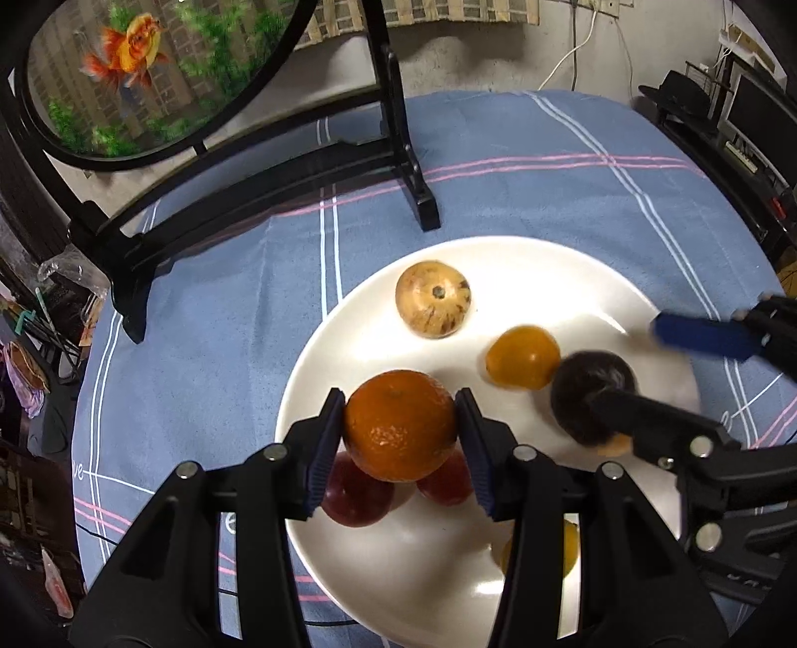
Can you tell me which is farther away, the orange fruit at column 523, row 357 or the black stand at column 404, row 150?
the black stand
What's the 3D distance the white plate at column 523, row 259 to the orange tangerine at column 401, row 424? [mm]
142 mm
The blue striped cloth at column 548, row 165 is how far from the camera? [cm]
25.4 cm
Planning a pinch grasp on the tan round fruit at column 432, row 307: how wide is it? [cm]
4.5 cm
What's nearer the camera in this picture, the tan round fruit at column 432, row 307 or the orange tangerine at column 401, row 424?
the orange tangerine
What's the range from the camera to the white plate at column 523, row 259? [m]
0.189 m
